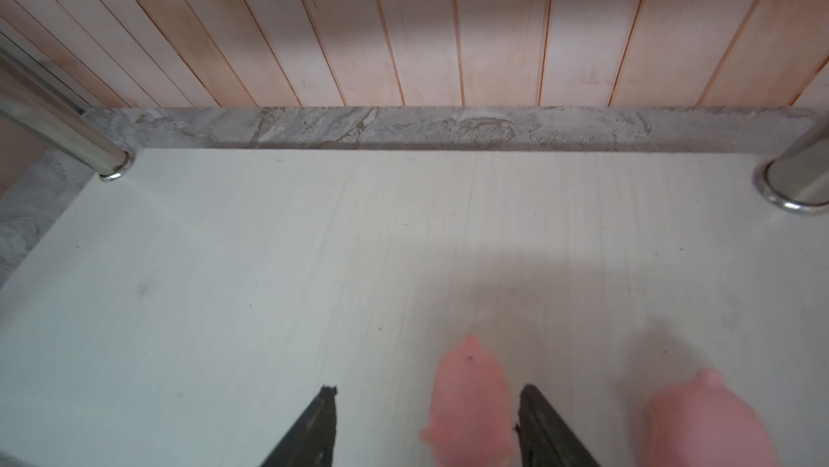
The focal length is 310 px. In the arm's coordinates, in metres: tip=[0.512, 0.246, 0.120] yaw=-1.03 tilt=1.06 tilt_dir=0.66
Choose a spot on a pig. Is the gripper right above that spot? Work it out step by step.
Pig: at (468, 414)
Spot straight below the gripper: (445, 411)
Offset right in the image ≈ 0.009 m
Offset up in the image ≈ -0.001 m
Image right, in the arm's axes = (cos(yaw), sin(yaw)) = (cos(-1.03), sin(-1.03)) = (0.515, -0.857)
Image up, in the arm's axes = (-sin(yaw), cos(yaw)) = (0.857, 0.515)
Move = offset right × image right + offset up × image up = 0.009 × (0.515, -0.857) + (-0.001) × (0.857, 0.515) = (0.004, -0.008) m
Target = tip + move = (0.512, 0.246) + (0.004, -0.008) = (0.516, 0.238) m
Distance to move = √(0.004² + (-0.008)²) = 0.009 m
Lined up (within 0.02 m)? 0.009 < 0.02, so yes
